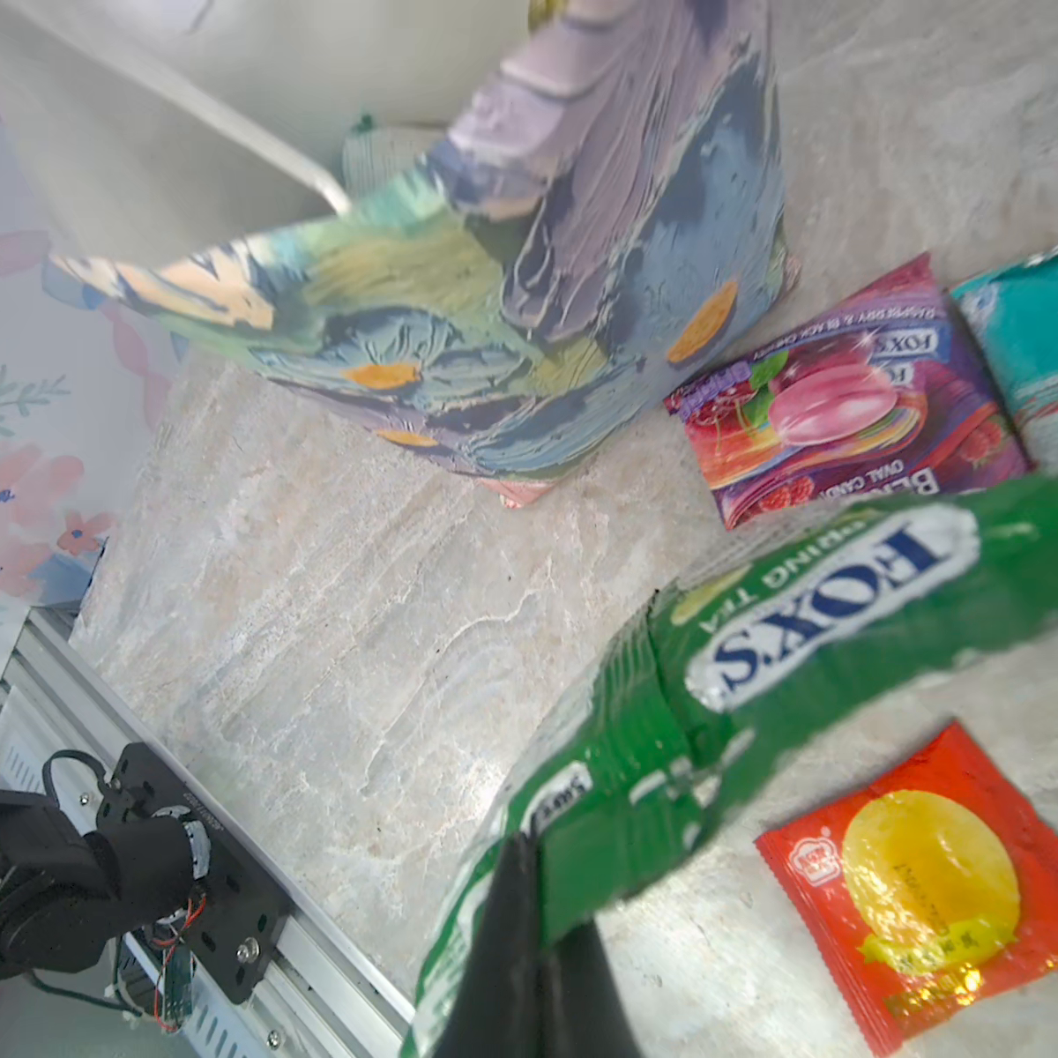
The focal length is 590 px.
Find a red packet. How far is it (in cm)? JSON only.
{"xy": [940, 890], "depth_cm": 23.8}
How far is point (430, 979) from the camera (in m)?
0.083
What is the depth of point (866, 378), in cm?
27.1
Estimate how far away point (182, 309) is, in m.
0.130
